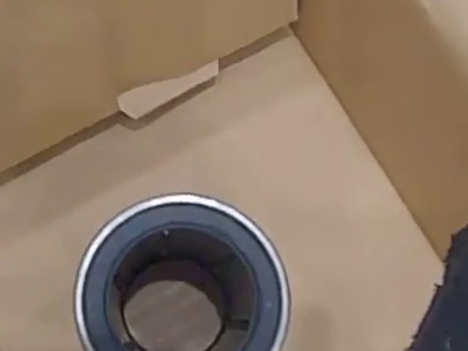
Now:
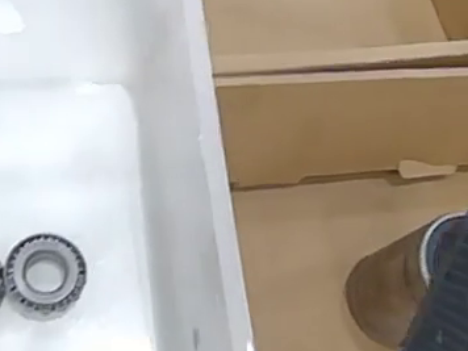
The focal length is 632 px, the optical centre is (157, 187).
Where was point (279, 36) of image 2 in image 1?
out of view
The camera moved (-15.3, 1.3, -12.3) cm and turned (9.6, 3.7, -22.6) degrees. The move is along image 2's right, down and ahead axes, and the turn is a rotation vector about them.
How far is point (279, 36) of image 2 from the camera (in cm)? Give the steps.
In image 1: out of view, so can't triangulate
Estimated depth ≈ 37.9 cm
